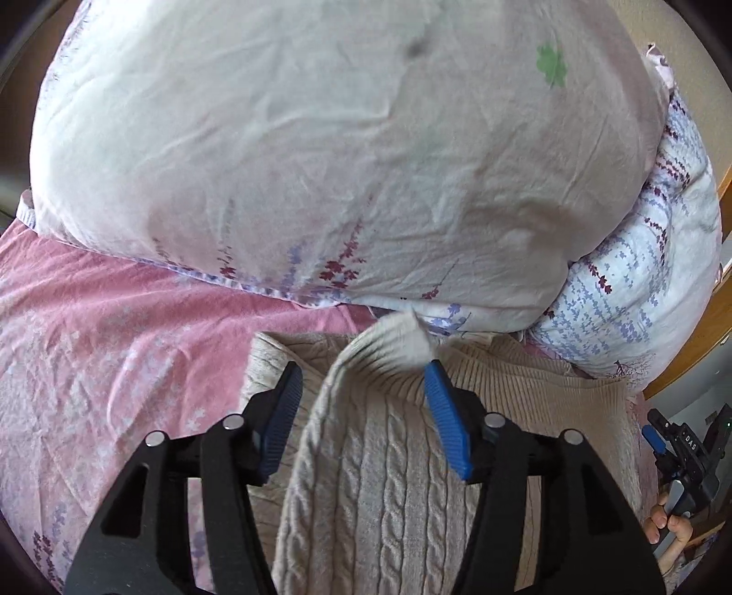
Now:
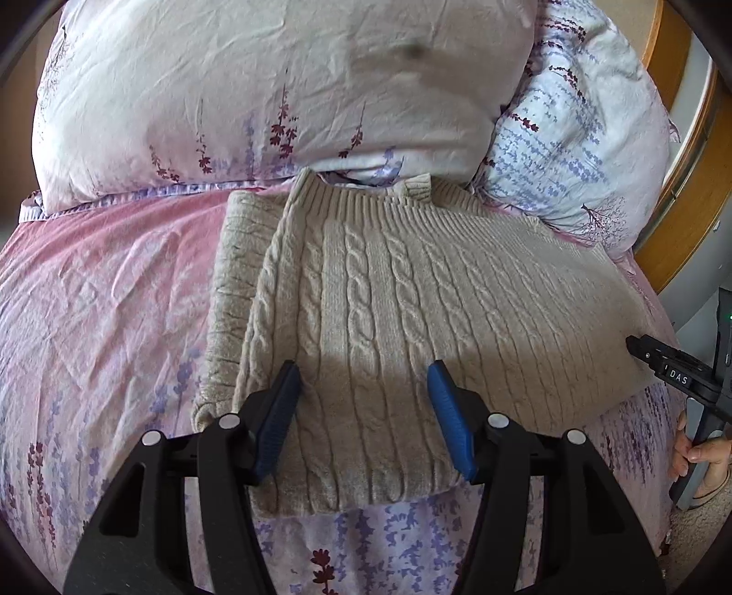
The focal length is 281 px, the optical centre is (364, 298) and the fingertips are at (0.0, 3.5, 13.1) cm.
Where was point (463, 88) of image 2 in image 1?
[562, 242]
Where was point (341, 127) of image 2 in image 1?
[416, 282]
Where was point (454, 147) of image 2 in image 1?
[526, 308]
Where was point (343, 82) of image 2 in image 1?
[444, 234]
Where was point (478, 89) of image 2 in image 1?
[575, 242]
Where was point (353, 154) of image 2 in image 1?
[415, 300]
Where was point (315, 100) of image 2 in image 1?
[397, 246]
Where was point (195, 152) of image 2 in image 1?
[216, 260]
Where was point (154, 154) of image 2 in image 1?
[160, 247]
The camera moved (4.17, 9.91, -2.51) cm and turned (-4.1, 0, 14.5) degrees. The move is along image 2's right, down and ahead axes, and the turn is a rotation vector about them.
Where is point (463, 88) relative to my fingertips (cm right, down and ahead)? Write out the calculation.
In image 1: (562, 242)
Lens distortion: too large to triangulate
Depth by eye ≈ 18.2 cm
Right of the camera ≈ 8.6 cm
Down from the camera ≈ -18.2 cm
From the fingertips = (right, down, depth) - fingertips = (8.6, -18.2, 18.2) - (0.0, 3.5, 13.1) = (8.6, -21.7, 5.1) cm
Between the fingers? no
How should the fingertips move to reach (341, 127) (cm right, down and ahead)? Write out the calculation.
In image 1: (416, 282)
Lens distortion: too large to triangulate
Depth by eye ≈ 18.1 cm
Right of the camera ≈ -1.7 cm
Down from the camera ≈ -12.7 cm
From the fingertips = (right, down, depth) - fingertips = (-1.7, -12.7, 18.1) - (0.0, 3.5, 13.1) = (-1.7, -16.2, 5.0) cm
Between the fingers? no
